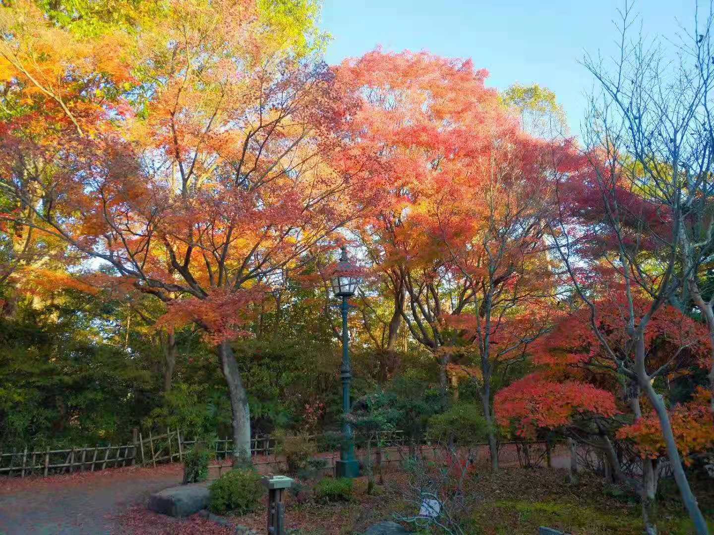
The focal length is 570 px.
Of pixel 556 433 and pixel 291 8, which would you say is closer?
pixel 556 433

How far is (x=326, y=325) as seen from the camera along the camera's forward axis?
17812 millimetres

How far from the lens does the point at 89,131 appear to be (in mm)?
9852

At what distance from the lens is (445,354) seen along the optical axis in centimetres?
1396

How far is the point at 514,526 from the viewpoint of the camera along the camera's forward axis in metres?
6.39

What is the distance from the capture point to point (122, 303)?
14.3 m

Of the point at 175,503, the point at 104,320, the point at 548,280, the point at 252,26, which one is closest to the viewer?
the point at 175,503

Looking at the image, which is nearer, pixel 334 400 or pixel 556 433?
pixel 556 433

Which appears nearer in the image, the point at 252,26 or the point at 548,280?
the point at 252,26

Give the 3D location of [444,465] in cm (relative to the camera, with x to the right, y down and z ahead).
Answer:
(109, 247, 717)

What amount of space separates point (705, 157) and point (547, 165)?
23.1ft

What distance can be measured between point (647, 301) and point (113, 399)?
11.5m

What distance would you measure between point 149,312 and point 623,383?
11307 mm

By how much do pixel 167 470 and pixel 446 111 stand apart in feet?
34.7

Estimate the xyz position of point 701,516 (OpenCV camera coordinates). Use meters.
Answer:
(2.45, 1.77, 4.08)

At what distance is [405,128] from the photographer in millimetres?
13844

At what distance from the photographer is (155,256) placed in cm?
1160

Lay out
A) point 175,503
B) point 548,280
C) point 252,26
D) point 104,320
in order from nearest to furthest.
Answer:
point 175,503 → point 252,26 → point 548,280 → point 104,320

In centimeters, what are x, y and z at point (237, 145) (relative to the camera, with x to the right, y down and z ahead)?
(-220, -226, 1062)

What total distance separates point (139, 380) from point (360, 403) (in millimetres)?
5755

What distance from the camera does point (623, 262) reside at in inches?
191

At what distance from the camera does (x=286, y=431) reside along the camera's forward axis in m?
13.2

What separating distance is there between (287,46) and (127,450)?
32.8 feet
